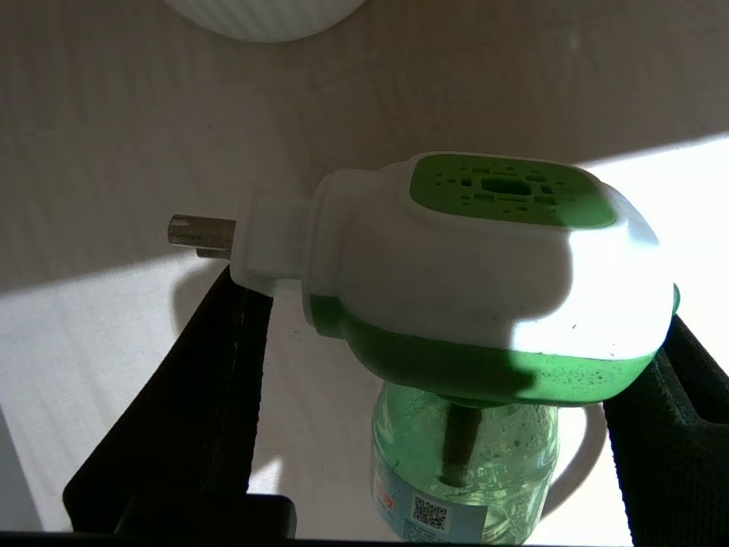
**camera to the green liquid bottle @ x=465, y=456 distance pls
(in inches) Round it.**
Maybe 4 inches.

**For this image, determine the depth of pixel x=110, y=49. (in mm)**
About 171 millimetres.

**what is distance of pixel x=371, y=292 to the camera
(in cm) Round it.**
It's roughly 8 centimetres from the lens.

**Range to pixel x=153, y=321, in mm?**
The camera is 185 millimetres from pixel x=153, y=321.

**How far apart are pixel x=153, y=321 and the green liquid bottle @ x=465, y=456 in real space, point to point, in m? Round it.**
About 0.13 metres.

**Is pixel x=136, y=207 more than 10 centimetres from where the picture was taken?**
yes

